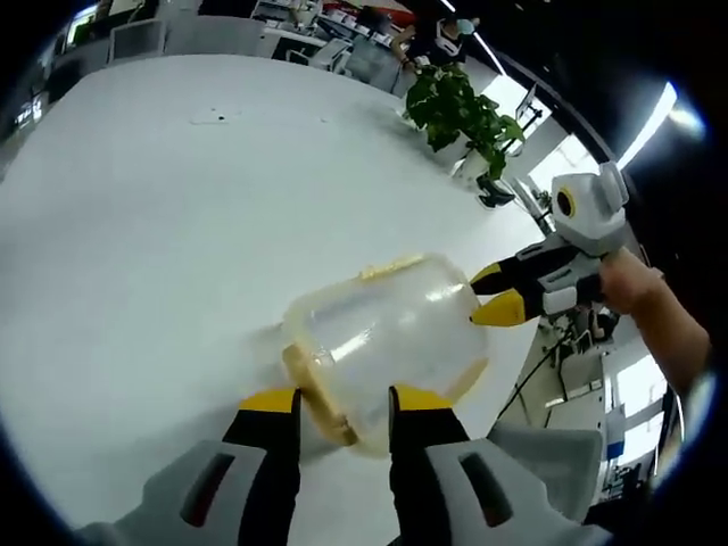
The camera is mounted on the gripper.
<question>Which of the point at (x=504, y=403) and the point at (x=433, y=135) is at the greater distance from the camera?</question>
<answer>the point at (x=433, y=135)</answer>
<question>Which of the point at (x=237, y=127) and the point at (x=289, y=121) is at the greater distance from the camera?</question>
<answer>the point at (x=289, y=121)</answer>
<question>Which of the point at (x=327, y=174) and the point at (x=265, y=173) is at the greater distance from the camera?</question>
<answer>the point at (x=327, y=174)</answer>
<question>Next, the distance between the point at (x=258, y=278) and the point at (x=265, y=173). Measure in centimetres.</question>
<answer>14.8 centimetres</answer>
<question>Guess how far the point at (x=258, y=278) is from the lens. Measure in centimetres.</question>
<answer>20.0 centimetres</answer>
<question>So how far is the point at (x=237, y=127) from the point at (x=433, y=135)? Measure in centimetres.</question>
<answer>49.9 centimetres</answer>
<question>Estimate how far the point at (x=289, y=121) lies from the point at (x=327, y=174) in the physical scene. Measure in centimetres.</question>
<answer>16.2 centimetres</answer>
